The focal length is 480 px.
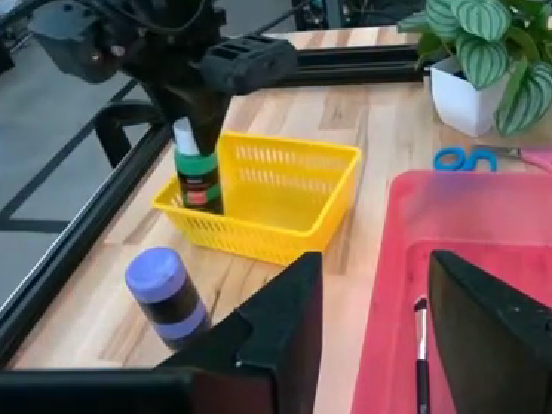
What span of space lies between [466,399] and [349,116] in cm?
50.8

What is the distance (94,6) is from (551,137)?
42.2cm

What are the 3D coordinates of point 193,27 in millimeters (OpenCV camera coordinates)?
(-51, -114, 309)

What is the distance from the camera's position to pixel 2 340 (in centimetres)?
39.9

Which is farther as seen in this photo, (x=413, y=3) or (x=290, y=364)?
(x=413, y=3)

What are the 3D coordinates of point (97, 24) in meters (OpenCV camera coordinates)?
(-0.099, -0.103, 0.279)

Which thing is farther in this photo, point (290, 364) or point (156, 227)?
point (156, 227)

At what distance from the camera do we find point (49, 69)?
11.287 feet

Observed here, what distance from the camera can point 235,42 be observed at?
0.310 meters

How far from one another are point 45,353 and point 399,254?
11.19 inches

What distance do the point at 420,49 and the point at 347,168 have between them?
20.1 cm

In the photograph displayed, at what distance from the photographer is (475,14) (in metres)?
0.400

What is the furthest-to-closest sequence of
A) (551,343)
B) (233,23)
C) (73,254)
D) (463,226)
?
(233,23) → (73,254) → (463,226) → (551,343)

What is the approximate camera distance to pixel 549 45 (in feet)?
1.370

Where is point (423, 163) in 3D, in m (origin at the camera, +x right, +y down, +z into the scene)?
(0.149, -0.043, 0.468)

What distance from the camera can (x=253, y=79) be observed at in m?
0.295

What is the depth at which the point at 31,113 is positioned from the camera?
294.2 centimetres

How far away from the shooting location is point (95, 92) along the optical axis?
3.004 meters

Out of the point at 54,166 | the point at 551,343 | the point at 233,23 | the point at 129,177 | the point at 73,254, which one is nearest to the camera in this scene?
the point at 551,343

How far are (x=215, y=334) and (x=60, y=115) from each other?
308.0 cm

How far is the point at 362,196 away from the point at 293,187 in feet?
0.228

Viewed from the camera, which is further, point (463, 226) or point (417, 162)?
point (417, 162)

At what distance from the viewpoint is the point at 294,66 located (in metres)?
0.310
